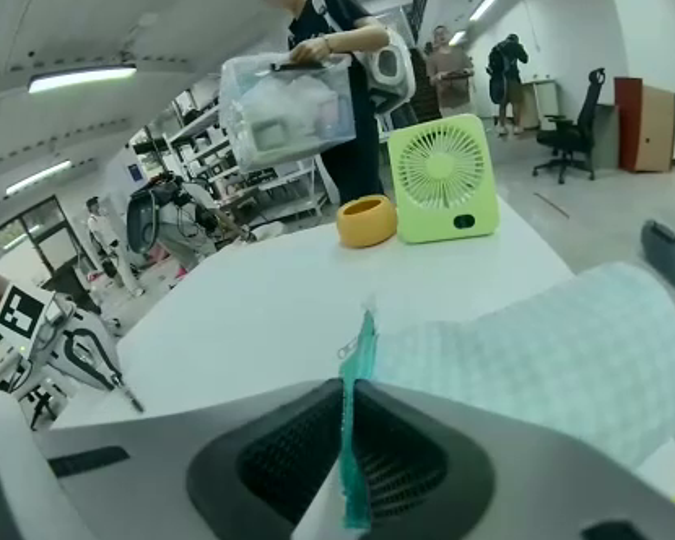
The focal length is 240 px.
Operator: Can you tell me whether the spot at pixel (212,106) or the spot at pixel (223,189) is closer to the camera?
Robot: spot at pixel (212,106)
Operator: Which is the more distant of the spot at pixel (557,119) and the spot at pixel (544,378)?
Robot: spot at pixel (557,119)
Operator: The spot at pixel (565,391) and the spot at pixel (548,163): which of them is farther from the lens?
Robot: spot at pixel (548,163)
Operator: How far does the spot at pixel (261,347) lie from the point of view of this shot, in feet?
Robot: 0.9
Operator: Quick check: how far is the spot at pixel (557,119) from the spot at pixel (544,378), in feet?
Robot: 10.6
